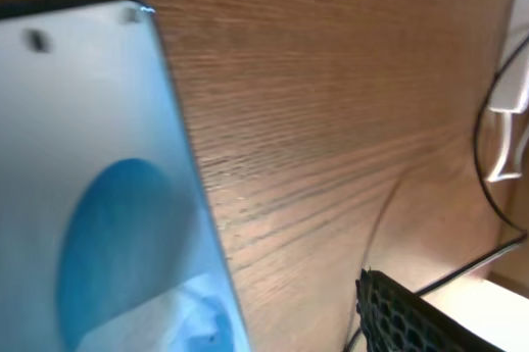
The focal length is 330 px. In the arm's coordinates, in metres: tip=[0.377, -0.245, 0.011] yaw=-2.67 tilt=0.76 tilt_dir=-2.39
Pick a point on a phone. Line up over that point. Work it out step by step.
Phone: pixel (76, 264)
Spot straight below the gripper: (195, 252)
Gap right in the picture ≈ -0.037 m
Gap up in the picture ≈ 0.010 m (as if seen from straight overhead; perspective puts the point's pixel below the landing spot)
Picture right, in the arm's axes = (cos(yaw), sin(yaw)) = (cos(-2.67), sin(-2.67)) = (-0.891, -0.454)
Picture up, in the arm's axes = (-sin(yaw), cos(yaw)) = (0.454, -0.891)
Move = gap right × picture right + gap up × picture up = -0.037 × (-0.891, -0.454) + 0.010 × (0.454, -0.891) = (0.038, 0.008) m
Goal = tip + move = (0.377, -0.245) + (0.038, 0.008) = (0.415, -0.237) m
Distance to move = √(0.038² + 0.008²) = 0.039 m
Lined up to begin with (within 0.02 m)? 0.039 ≥ 0.02, so no
